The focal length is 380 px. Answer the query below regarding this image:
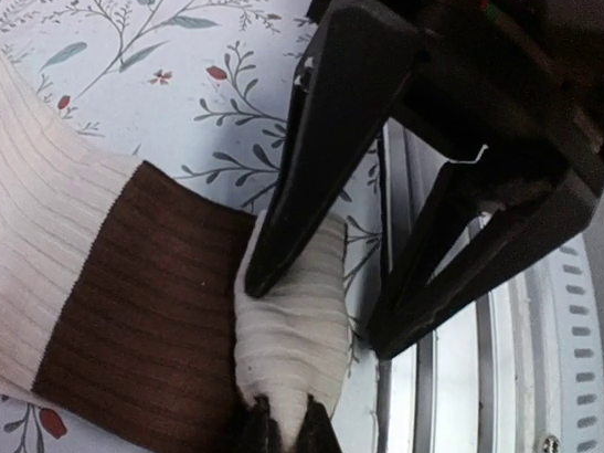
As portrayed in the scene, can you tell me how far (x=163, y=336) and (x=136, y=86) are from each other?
0.355 ft

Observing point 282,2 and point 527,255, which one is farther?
point 282,2

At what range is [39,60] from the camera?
14.0cm

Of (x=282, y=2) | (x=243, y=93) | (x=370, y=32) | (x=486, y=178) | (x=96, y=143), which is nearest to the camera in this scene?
(x=370, y=32)

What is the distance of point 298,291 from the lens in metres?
0.104

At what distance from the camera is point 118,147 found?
130 millimetres

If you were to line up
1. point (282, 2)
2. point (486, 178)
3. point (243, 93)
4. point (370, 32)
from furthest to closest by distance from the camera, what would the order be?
point (282, 2) > point (243, 93) > point (486, 178) > point (370, 32)

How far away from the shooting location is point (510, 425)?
118mm

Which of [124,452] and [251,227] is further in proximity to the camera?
[251,227]

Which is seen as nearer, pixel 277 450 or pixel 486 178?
pixel 277 450

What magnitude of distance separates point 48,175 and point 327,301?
106 mm

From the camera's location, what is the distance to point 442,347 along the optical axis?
127 millimetres

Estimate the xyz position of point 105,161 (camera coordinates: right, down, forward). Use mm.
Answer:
(-71, -24, 123)

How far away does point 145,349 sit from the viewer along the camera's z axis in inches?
3.74

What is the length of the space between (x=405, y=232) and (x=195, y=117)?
0.314 ft

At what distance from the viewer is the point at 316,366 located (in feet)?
0.305

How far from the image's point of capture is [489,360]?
0.423 ft

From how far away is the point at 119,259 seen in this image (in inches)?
4.16

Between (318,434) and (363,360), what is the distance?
0.154 feet

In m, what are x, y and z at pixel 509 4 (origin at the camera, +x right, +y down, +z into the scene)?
(0.049, -0.052, 0.069)

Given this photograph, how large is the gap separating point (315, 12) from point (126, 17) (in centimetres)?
12.0

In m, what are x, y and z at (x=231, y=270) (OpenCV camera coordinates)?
(-0.022, 0.013, 0.114)

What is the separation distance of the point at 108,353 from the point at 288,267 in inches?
2.22
